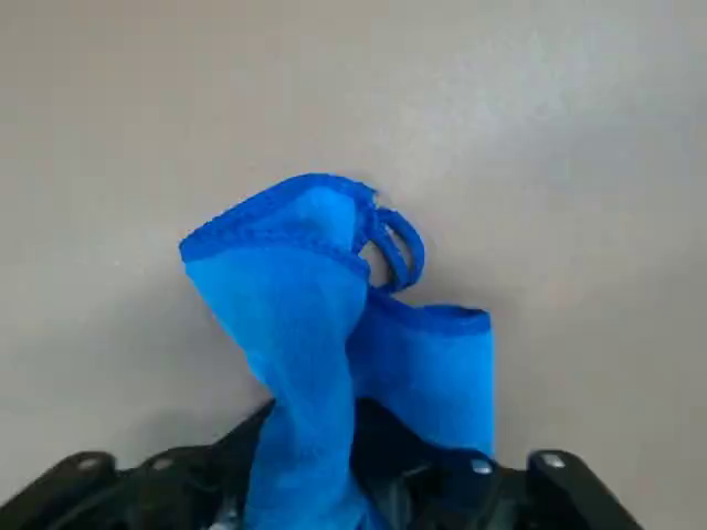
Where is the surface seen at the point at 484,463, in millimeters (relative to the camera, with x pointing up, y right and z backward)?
(-45, 30, -99)

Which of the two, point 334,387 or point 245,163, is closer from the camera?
point 334,387

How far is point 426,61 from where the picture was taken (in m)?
0.145

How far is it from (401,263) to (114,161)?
11.0cm

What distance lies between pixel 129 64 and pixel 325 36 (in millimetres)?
70

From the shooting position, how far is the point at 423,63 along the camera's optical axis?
0.145 metres

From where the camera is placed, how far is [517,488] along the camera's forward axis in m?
0.096

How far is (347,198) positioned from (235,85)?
59 millimetres

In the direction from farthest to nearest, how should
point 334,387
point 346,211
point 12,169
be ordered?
point 12,169 > point 346,211 > point 334,387

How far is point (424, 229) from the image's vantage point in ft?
0.492

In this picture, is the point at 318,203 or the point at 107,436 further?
the point at 107,436

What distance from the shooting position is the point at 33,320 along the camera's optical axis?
161 mm

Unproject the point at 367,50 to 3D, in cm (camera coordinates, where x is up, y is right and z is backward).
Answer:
(7.5, 0.4, -14.5)

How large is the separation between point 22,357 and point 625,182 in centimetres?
23.0

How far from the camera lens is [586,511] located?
78 mm

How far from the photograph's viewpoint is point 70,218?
0.156m

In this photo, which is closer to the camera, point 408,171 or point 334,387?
point 334,387

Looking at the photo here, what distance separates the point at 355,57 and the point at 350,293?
0.275 ft

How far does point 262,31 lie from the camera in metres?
0.146

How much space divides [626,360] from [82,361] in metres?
0.201

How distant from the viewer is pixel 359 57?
14.6cm

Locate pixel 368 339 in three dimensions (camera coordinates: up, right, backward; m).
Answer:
(-0.023, 0.004, -0.138)

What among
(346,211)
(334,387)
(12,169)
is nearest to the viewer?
(334,387)
